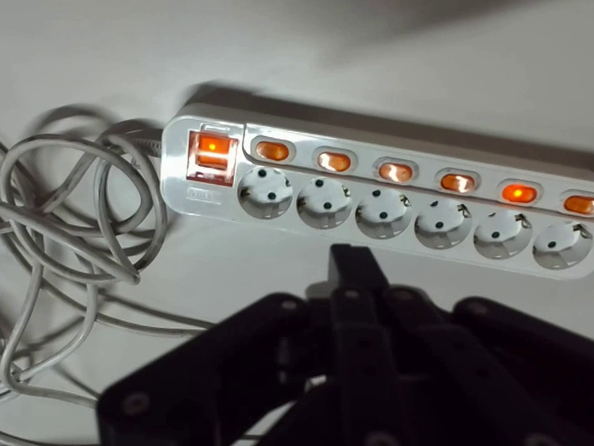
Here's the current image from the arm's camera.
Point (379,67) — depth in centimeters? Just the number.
31.4
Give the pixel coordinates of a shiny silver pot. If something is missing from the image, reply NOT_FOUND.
NOT_FOUND
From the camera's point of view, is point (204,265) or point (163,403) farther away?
point (204,265)
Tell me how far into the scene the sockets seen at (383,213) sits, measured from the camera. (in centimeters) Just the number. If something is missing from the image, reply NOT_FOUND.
33.9
